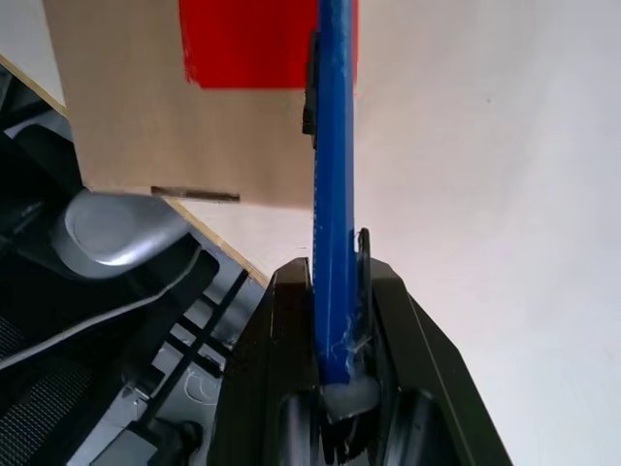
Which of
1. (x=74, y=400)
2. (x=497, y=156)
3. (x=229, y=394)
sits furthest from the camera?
(x=74, y=400)

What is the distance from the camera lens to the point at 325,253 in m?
0.069

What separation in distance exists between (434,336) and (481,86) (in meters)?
0.155

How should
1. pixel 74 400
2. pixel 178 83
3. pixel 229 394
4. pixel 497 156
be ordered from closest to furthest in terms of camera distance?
pixel 229 394, pixel 178 83, pixel 497 156, pixel 74 400

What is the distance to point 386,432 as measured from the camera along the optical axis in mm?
62

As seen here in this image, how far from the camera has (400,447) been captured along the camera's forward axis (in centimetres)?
6.2

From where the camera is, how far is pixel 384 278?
8.0 centimetres

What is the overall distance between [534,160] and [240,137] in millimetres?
149

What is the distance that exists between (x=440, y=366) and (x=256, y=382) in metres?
0.030

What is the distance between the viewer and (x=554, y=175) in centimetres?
19.2

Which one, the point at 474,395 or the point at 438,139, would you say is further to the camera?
the point at 438,139

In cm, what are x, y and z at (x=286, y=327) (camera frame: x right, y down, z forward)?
(-0.3, 1.7, 6.8)

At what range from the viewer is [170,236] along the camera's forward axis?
40.6cm

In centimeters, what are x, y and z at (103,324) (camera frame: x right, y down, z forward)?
(-25.4, 11.9, 48.0)

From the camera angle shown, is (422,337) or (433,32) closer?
(422,337)

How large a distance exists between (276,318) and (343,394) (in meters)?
0.017

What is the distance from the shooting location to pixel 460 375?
0.204 ft

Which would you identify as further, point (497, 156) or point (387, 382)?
point (497, 156)

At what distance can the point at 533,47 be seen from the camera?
6.66 inches

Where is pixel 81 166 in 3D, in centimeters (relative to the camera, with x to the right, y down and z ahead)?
(-8.5, -2.4, 14.4)

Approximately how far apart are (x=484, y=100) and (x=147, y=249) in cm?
32.6

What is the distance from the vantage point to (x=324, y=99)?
7.4cm

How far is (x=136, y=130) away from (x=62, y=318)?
40.5 cm
